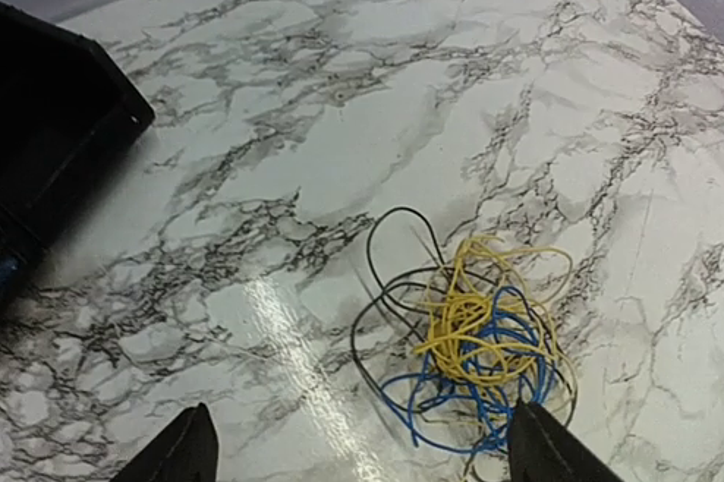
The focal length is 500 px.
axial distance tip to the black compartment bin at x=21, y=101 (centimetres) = 28
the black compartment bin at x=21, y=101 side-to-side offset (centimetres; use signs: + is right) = -29
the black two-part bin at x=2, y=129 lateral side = left
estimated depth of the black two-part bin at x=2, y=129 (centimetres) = 33
